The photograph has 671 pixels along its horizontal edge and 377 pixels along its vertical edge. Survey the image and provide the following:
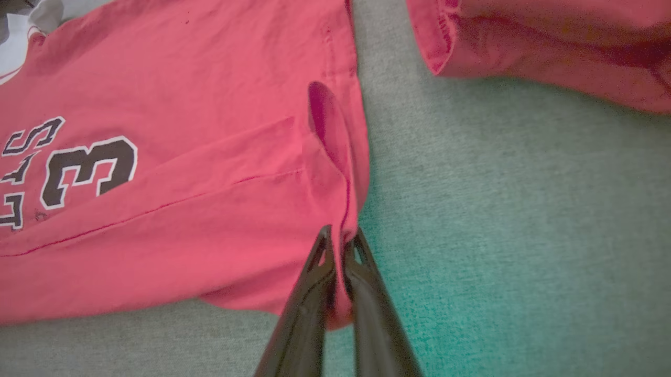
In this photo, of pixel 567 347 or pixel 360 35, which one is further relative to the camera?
pixel 360 35

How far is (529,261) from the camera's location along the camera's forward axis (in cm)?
10.5

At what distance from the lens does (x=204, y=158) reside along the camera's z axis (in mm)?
142

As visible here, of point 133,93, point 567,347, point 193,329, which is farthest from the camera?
point 133,93

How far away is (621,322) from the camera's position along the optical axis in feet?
0.305

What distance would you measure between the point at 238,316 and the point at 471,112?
0.149 meters

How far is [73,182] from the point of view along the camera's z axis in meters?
0.161

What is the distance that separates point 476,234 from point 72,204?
0.752 feet

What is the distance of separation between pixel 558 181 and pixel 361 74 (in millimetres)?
109

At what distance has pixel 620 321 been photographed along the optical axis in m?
0.093

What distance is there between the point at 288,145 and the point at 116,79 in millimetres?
156

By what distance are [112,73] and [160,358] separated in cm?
20.0

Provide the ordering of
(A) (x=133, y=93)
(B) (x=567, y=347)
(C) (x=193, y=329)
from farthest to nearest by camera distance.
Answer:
(A) (x=133, y=93) > (C) (x=193, y=329) > (B) (x=567, y=347)

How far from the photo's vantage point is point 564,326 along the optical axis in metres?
0.097

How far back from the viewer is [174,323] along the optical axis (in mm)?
129

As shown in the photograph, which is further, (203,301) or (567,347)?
(203,301)

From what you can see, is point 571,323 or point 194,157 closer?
point 571,323

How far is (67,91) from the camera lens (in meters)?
0.187

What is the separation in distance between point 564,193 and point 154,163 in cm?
21.1

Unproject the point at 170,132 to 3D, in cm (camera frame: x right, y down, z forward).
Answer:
(-10.3, -4.8, 15.9)

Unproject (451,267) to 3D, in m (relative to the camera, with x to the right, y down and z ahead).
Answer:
(0.050, 0.025, 0.112)

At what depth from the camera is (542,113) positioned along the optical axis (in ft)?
0.381

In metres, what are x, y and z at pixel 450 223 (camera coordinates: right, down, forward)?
(0.051, 0.006, 0.116)
